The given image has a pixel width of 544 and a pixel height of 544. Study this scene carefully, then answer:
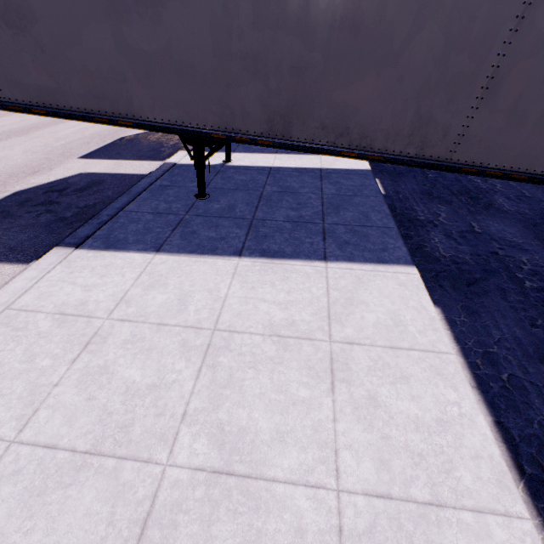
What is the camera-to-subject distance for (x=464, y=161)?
14.4 feet

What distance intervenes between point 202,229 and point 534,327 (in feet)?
16.8

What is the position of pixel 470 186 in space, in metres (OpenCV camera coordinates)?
(5.72, -2.46, 7.84)

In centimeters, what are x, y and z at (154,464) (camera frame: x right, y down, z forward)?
(-87, 142, 201)

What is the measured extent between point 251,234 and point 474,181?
25.4 ft

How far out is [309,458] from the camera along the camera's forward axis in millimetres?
2043

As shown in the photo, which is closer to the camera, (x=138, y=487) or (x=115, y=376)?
(x=138, y=487)

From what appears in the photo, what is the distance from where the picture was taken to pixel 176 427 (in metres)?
2.21

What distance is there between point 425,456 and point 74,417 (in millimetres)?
2818

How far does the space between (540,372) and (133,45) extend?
6.90m

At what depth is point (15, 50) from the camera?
4156 millimetres

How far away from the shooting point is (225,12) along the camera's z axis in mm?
3596

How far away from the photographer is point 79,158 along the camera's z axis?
27.1 feet

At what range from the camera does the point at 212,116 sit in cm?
441

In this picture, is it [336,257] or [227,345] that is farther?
[336,257]

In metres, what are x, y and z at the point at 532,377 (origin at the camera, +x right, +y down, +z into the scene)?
(3.04, 1.23, 3.17)

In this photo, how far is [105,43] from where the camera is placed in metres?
3.97

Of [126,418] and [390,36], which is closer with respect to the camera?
[126,418]

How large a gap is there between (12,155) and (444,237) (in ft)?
40.3

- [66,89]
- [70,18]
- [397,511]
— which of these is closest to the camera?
[397,511]

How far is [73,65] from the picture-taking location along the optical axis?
418cm

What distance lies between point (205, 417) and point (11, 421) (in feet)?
5.22

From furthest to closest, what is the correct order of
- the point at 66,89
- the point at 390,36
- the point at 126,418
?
the point at 66,89, the point at 390,36, the point at 126,418
